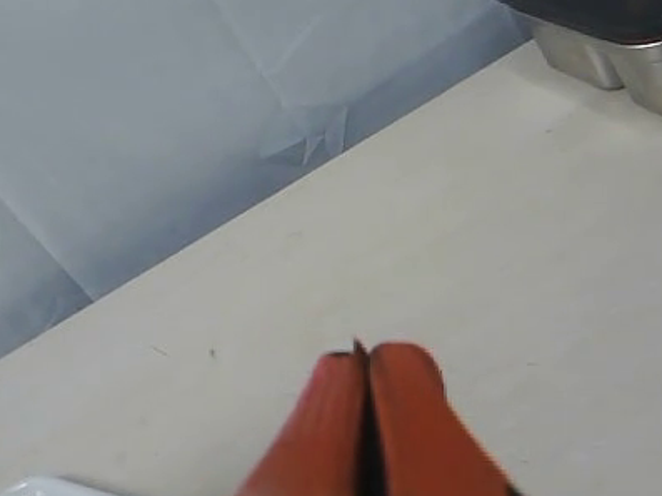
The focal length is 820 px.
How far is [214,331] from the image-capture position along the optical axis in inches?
22.55

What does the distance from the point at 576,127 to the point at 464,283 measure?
0.150 meters

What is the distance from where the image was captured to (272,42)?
2.272ft

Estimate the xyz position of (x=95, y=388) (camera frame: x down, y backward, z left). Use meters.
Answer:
(0.097, -0.592, 0.163)

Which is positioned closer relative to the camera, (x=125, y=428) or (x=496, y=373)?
(x=496, y=373)

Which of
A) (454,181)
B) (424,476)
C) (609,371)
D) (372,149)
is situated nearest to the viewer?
(424,476)

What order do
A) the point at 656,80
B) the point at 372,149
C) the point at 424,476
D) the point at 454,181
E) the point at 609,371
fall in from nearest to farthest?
the point at 424,476 < the point at 609,371 < the point at 656,80 < the point at 454,181 < the point at 372,149

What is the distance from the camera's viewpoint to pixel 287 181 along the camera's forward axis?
0.754 m

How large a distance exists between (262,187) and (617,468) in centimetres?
47.5

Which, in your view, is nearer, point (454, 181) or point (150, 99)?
point (454, 181)

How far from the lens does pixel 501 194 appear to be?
20.73 inches

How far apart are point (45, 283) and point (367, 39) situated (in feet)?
1.173

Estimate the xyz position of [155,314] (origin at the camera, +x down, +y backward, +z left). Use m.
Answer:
(0.050, -0.632, 0.132)

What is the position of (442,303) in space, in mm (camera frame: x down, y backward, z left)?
(31, -470, -64)

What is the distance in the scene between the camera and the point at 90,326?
2.199 ft

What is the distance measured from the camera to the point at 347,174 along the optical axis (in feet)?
2.148

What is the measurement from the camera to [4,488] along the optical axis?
550 mm

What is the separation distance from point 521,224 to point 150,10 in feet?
1.160

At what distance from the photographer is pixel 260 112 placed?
28.30 inches

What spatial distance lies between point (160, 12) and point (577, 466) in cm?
48.3

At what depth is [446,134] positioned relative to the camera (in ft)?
2.059

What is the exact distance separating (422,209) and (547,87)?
0.144 metres
